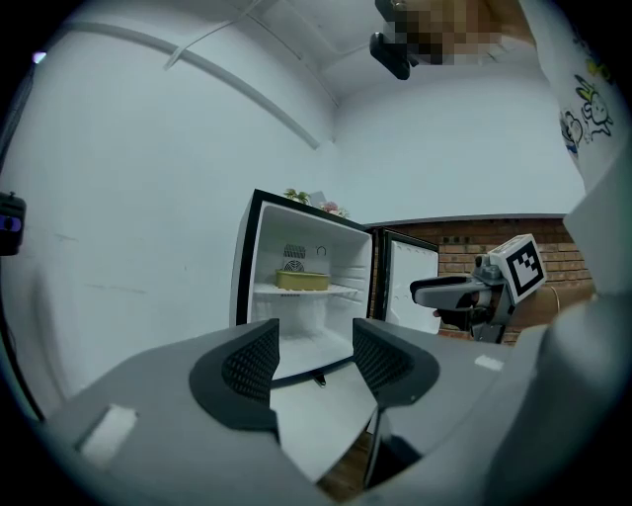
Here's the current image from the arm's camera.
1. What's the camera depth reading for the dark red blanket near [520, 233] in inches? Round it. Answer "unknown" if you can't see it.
unknown
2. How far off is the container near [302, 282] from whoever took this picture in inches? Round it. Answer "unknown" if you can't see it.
around 16 inches
